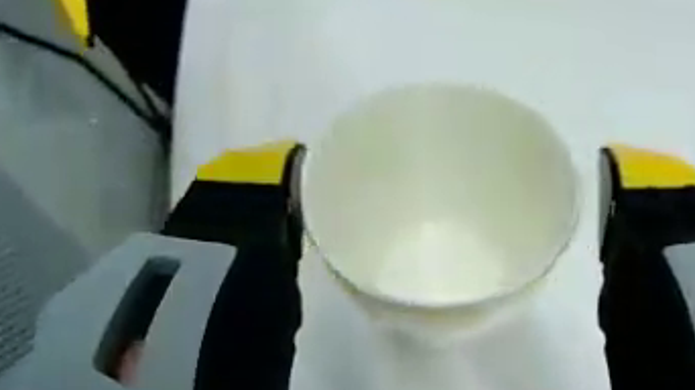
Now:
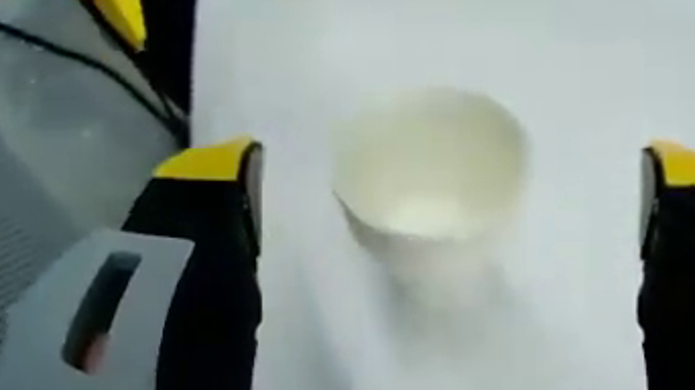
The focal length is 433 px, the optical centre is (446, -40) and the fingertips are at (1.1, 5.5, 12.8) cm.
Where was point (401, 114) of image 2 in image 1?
[403, 111]
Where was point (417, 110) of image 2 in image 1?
[422, 107]
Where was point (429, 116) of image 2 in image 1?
[435, 114]
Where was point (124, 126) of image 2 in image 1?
[96, 118]
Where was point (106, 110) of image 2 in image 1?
[76, 100]
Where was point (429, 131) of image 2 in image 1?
[435, 131]
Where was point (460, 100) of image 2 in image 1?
[469, 96]
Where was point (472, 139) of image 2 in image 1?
[484, 141]
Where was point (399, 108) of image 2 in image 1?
[401, 104]
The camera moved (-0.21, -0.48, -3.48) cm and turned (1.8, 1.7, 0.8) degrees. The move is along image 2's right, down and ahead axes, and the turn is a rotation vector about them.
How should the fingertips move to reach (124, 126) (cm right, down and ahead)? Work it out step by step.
Same point in image 1: (96, 118)
Lens distortion: too large to triangulate
Depth ≈ 21.6 cm
Right of the camera ≈ -21.7 cm
Down from the camera ≈ 11.2 cm
Offset = (right, down, depth) - fingertips = (-21.7, 11.2, 21.6) - (1.1, 5.5, 12.8) = (-22.8, 5.7, 8.8) cm
Between the fingers? no
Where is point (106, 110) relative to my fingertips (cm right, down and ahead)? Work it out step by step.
Same point in image 1: (76, 100)
Lens distortion: too large to triangulate
Depth ≈ 20.7 cm
Right of the camera ≈ -22.4 cm
Down from the camera ≈ 9.9 cm
Offset = (right, down, depth) - fingertips = (-22.4, 9.9, 20.7) - (1.1, 5.5, 12.8) = (-23.5, 4.4, 7.9) cm
Between the fingers? no
